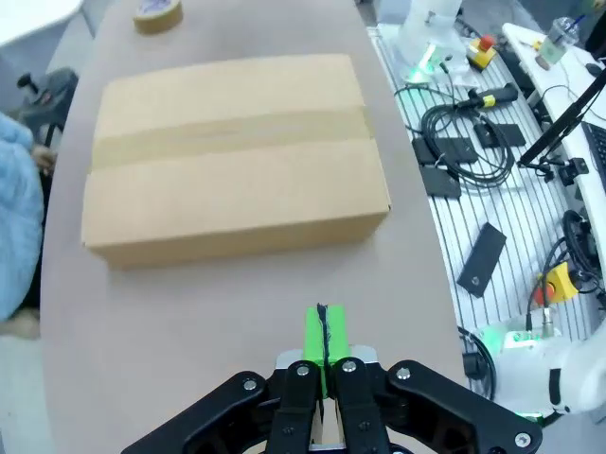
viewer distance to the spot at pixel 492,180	65 cm
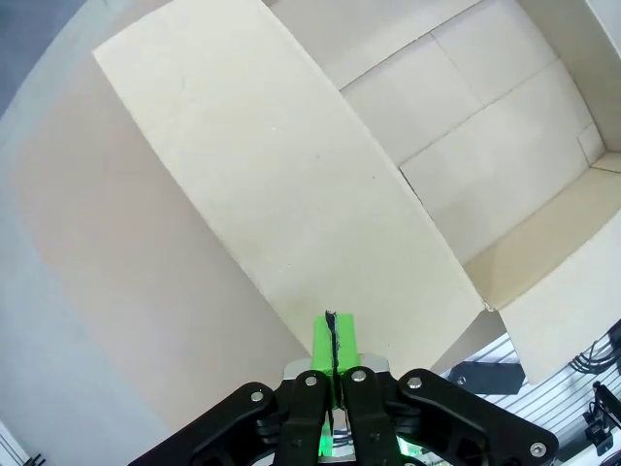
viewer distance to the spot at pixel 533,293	24 cm
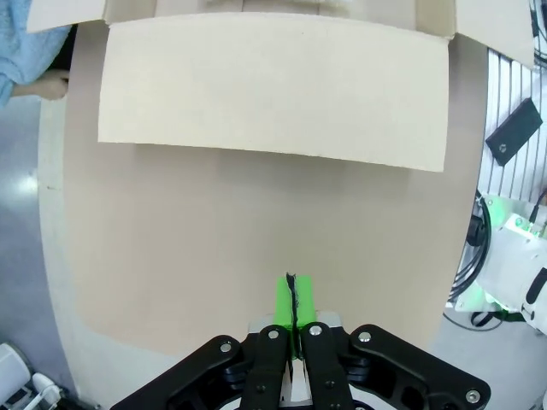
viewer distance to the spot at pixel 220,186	38 cm
